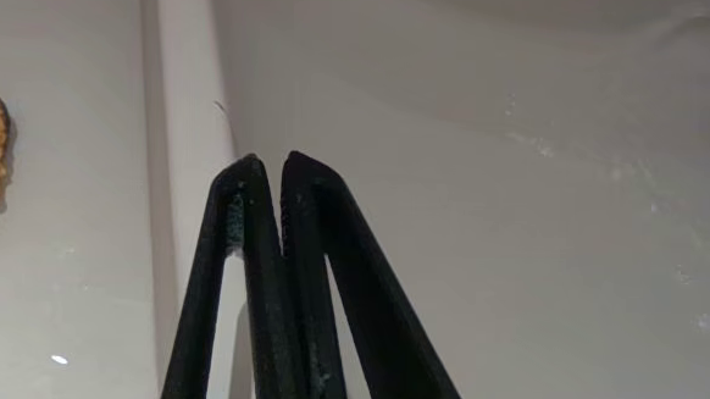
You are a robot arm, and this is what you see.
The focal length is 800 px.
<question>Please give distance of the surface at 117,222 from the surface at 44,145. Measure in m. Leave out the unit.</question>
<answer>0.044</answer>
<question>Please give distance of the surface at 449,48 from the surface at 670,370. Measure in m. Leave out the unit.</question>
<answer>0.187</answer>
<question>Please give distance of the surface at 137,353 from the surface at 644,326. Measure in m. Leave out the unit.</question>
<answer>0.189</answer>
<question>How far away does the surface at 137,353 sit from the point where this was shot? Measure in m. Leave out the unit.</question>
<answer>0.210</answer>
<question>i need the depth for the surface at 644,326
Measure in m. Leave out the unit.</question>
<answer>0.307</answer>
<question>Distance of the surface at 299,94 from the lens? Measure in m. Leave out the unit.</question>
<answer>0.337</answer>
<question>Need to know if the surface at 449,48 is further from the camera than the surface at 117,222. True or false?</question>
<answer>true</answer>
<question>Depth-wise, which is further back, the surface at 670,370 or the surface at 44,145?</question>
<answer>surface at 670,370</answer>
